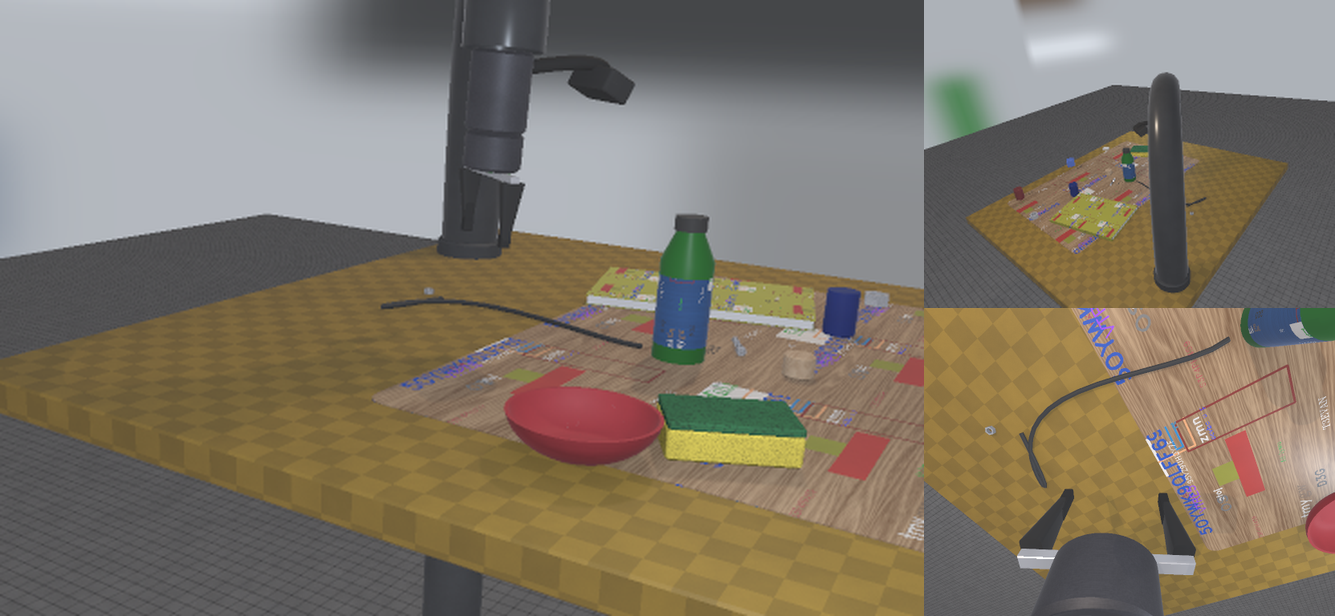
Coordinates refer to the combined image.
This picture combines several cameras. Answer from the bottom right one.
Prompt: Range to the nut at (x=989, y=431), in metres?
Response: 0.251 metres.

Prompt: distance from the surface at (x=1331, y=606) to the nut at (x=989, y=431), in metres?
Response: 2.972 metres.

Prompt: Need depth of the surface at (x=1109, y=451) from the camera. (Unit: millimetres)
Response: 257 millimetres.

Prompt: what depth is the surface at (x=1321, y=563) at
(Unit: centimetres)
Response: 33.2 centimetres.

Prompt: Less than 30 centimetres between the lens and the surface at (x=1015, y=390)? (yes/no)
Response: Yes.

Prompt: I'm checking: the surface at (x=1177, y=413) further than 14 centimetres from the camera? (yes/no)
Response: Yes.

